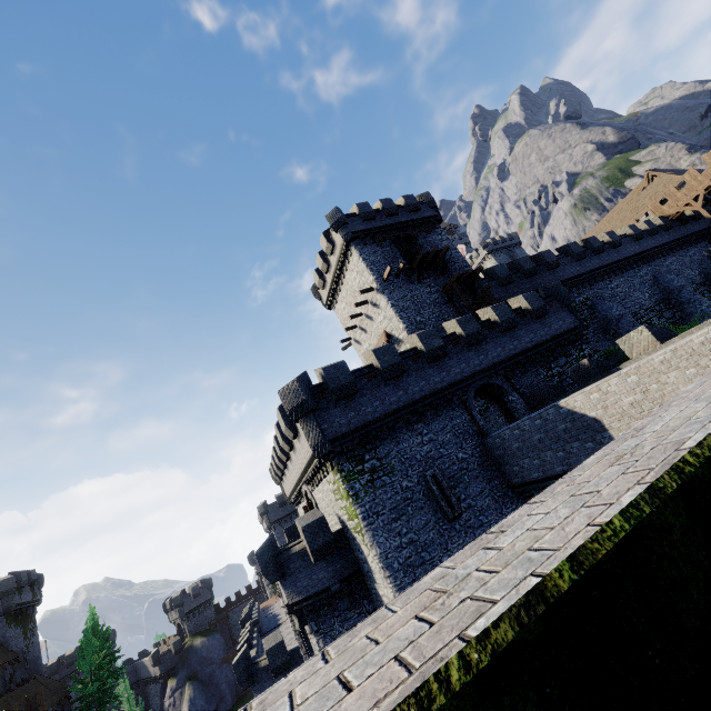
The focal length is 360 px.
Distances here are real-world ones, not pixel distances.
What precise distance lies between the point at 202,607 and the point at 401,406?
221 ft

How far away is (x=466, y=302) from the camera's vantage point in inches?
1108

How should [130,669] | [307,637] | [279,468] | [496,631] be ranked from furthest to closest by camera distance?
1. [130,669]
2. [279,468]
3. [307,637]
4. [496,631]

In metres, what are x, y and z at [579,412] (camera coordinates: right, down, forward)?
(8.45, 2.16, 13.41)

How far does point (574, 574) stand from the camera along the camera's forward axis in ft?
4.20

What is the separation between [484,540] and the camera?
2.06 m

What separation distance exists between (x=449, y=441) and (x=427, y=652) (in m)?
18.5

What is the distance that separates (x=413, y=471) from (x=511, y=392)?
8.09 meters

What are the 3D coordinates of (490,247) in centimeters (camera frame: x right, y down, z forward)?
(2931, -2352, 7719)

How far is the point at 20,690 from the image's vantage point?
36.2 meters

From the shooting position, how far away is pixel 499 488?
1816cm

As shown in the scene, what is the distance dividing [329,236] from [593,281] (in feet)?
81.0

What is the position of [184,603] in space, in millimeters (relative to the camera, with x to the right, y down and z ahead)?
(-29141, 42430, 60750)

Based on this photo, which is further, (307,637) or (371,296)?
(371,296)

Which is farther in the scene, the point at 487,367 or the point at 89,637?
the point at 89,637

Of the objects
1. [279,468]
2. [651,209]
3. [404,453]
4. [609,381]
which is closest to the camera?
[609,381]

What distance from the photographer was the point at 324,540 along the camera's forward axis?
18156 millimetres

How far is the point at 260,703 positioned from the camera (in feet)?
5.02

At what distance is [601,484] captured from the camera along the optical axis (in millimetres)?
1919

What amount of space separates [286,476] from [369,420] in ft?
50.2

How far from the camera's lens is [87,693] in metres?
39.2

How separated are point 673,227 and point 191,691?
8844 cm

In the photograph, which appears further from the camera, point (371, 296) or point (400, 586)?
point (371, 296)
